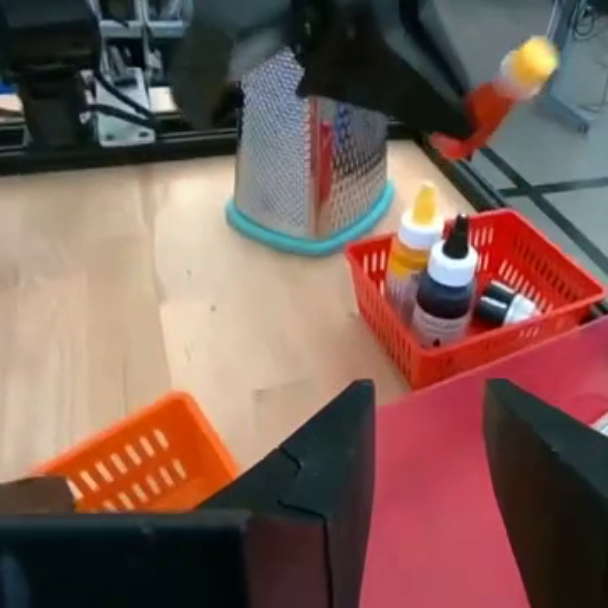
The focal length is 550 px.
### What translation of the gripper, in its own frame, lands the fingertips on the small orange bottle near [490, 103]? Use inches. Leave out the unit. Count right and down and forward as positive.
1.5, -2.2, 6.1

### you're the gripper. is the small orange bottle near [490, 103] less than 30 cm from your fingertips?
Yep

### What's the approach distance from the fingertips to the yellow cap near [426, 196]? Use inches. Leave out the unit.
9.2

